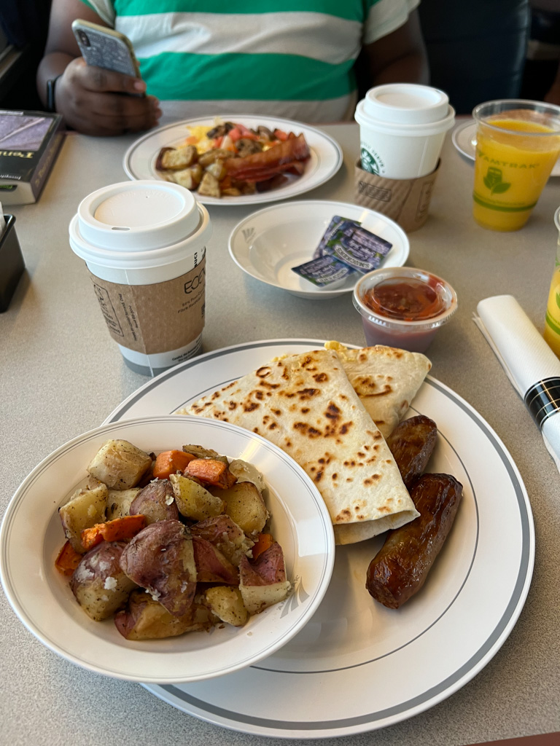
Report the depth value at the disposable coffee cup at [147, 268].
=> Approximately 16.7 inches
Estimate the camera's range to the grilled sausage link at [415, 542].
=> Approximately 15.1 inches
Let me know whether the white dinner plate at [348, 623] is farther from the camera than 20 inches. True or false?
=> False
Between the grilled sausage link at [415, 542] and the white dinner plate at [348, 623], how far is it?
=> Approximately 2.1 inches
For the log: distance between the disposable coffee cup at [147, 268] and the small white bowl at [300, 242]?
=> Approximately 9.4 inches
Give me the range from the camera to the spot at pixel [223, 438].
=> Approximately 16.4 inches
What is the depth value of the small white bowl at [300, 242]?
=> Approximately 25.1 inches
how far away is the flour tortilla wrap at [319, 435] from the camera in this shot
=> Approximately 17.2 inches
